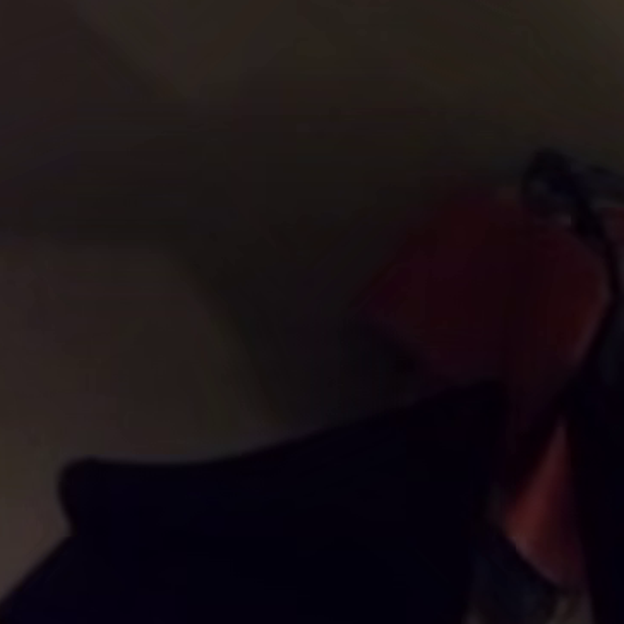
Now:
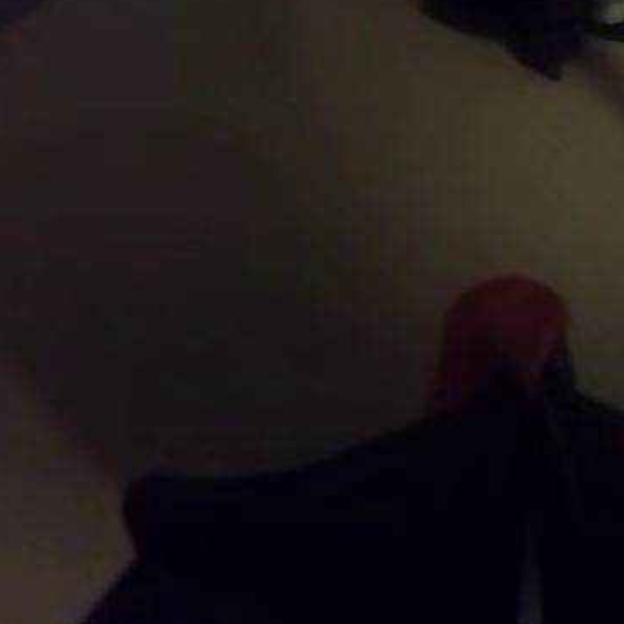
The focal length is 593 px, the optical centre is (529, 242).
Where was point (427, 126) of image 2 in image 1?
out of view
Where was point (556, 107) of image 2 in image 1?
out of view
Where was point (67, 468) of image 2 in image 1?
[130, 54]
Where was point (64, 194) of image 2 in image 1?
out of view
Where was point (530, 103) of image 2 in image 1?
out of view
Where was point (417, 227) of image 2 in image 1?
out of view
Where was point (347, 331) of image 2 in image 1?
out of view
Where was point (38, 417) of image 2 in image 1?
out of view
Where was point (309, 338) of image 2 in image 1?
out of view
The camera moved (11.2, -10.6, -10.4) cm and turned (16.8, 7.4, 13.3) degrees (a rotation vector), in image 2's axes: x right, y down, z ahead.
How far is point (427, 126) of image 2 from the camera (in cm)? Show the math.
Match in image 1: out of view, so can't triangulate
Depth ≈ 44.0 cm
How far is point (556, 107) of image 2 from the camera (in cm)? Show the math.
Match in image 1: out of view, so can't triangulate
Depth ≈ 51.7 cm
